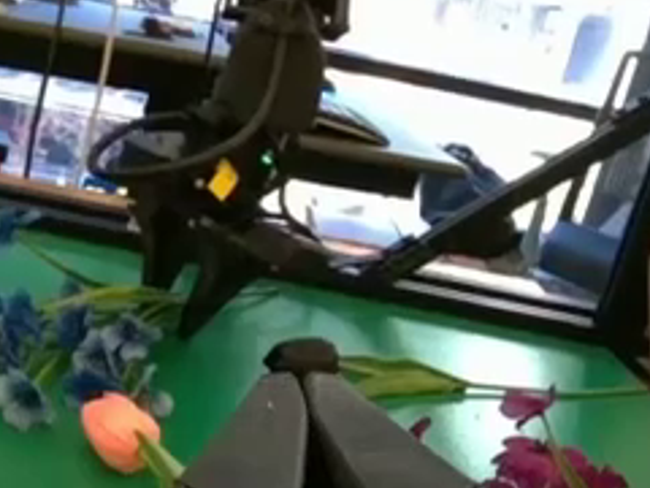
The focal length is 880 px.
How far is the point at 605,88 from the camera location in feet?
12.487

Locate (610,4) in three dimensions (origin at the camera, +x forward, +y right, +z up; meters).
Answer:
(3.720, 1.139, 0.971)

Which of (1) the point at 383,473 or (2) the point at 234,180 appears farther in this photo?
(2) the point at 234,180

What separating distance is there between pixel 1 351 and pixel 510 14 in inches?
136.73

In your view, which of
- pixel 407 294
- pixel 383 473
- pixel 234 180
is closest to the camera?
pixel 383 473

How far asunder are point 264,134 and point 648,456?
1.108ft

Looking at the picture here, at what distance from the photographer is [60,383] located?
488 mm

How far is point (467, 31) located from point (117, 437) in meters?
3.469

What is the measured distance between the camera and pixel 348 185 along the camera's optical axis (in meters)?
1.183

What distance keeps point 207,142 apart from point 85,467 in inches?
8.87

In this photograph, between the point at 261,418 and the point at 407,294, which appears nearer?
the point at 261,418

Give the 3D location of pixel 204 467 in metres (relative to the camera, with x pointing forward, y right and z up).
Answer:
(0.076, -0.011, -0.020)

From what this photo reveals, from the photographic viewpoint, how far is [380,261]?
2.630 ft

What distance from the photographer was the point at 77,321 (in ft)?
1.696

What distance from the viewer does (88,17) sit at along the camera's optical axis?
1.163m

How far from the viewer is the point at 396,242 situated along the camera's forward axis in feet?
2.653

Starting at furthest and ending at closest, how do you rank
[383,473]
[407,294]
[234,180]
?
[407,294], [234,180], [383,473]

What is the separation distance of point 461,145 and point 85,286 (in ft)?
10.679

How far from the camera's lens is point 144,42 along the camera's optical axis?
42.36 inches

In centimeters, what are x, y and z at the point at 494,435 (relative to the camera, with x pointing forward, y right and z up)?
(58.8, 10.8, -12.5)

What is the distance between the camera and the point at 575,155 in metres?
0.778

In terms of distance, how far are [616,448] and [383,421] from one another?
22.56 inches
